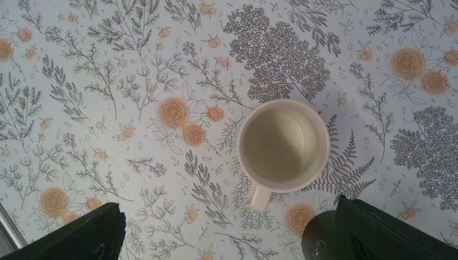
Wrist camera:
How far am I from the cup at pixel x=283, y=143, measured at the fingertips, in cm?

Something like 21.2 centimetres.

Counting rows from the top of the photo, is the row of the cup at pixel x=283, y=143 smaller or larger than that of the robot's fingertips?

The row number is smaller for the cup at pixel x=283, y=143.

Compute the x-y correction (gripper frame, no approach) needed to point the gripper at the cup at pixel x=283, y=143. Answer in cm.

Shift 6.1 centimetres to the right and 6.8 centimetres down.

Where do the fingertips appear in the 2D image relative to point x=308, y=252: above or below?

The fingertips appear above point x=308, y=252 in the 2D image.

